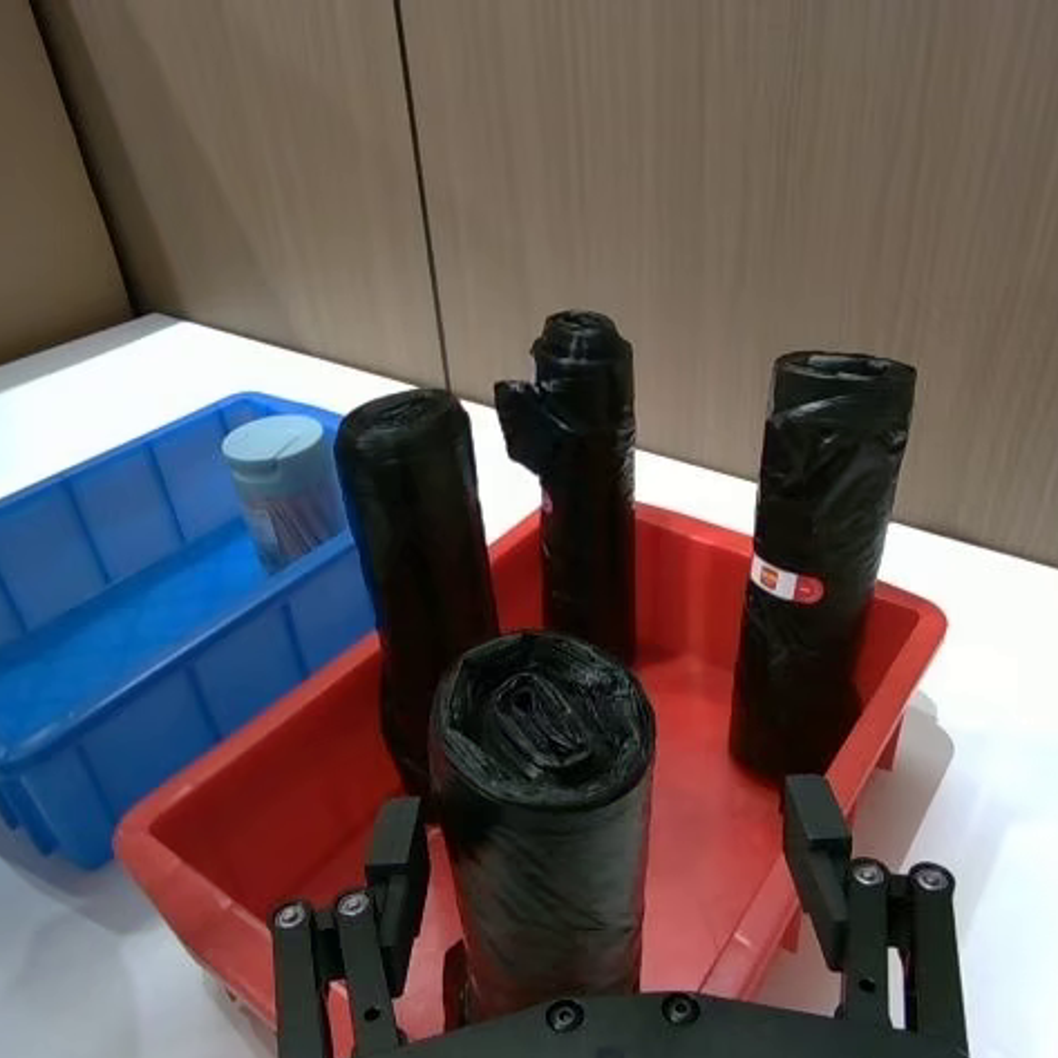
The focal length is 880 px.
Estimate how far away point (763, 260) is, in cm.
47.4
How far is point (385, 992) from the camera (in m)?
0.124
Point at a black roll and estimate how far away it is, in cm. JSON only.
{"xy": [537, 815], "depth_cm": 14.7}
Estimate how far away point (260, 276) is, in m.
0.724
